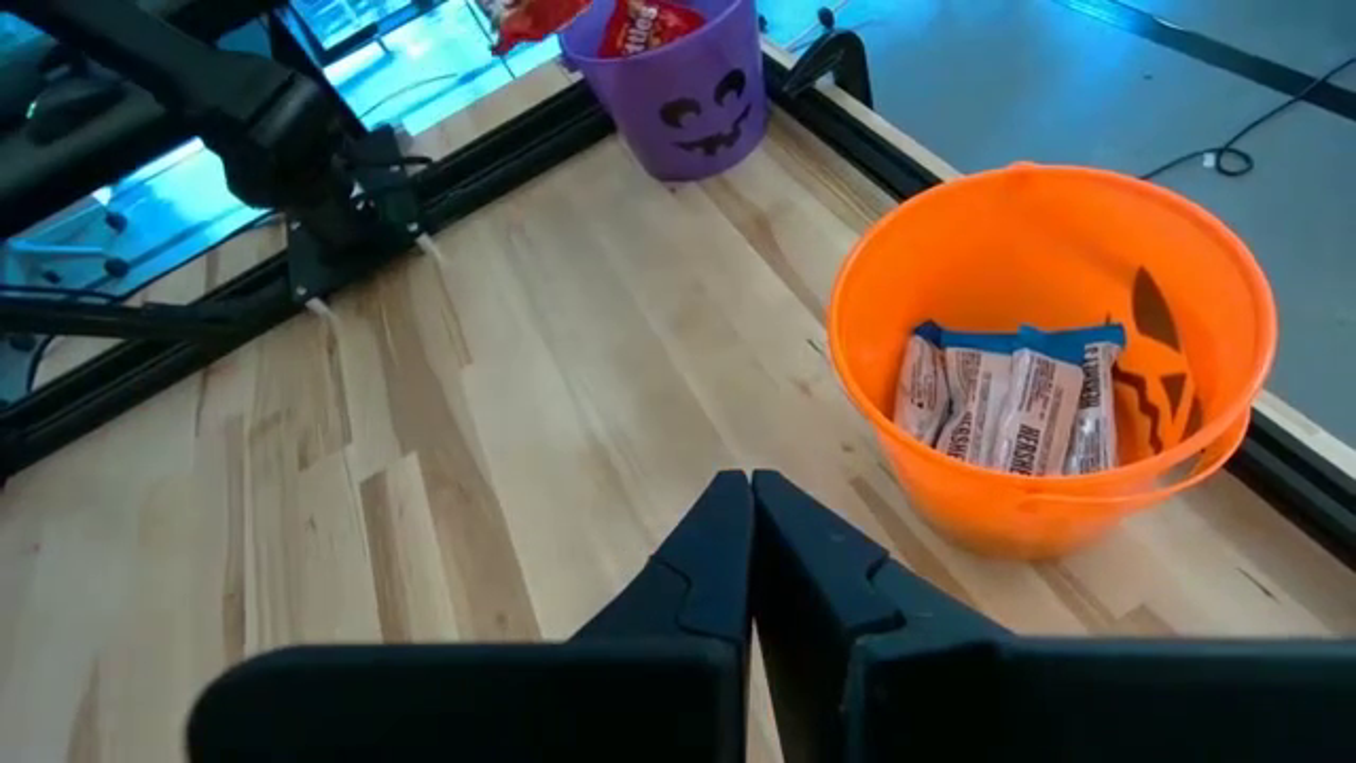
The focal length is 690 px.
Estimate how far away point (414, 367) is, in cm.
50.9
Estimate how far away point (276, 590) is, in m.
0.428
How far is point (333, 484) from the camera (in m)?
0.466
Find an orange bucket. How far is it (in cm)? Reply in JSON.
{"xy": [1056, 246], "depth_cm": 30.3}
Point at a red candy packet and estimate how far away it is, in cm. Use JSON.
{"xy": [638, 30], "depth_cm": 47.7}
